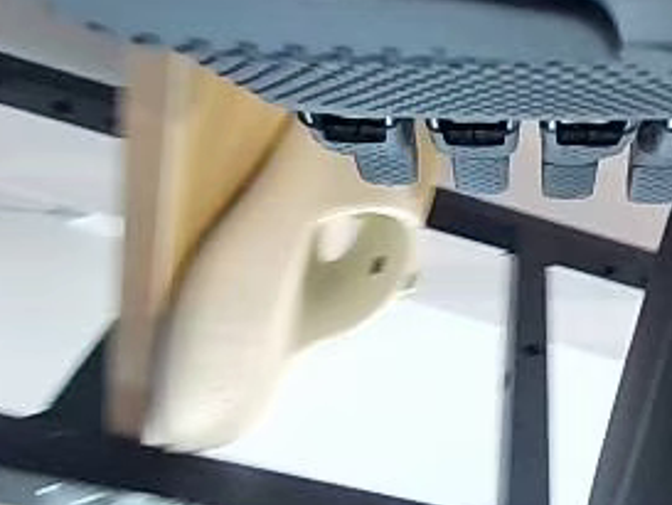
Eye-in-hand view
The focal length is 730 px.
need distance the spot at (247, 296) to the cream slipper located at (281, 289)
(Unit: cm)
1.5 cm
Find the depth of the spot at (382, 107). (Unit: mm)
92 mm
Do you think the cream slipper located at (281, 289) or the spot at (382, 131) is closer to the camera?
the spot at (382, 131)
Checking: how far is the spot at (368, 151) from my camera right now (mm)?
141 mm
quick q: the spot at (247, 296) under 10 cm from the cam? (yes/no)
no
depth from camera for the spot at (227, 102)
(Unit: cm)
23.7 cm
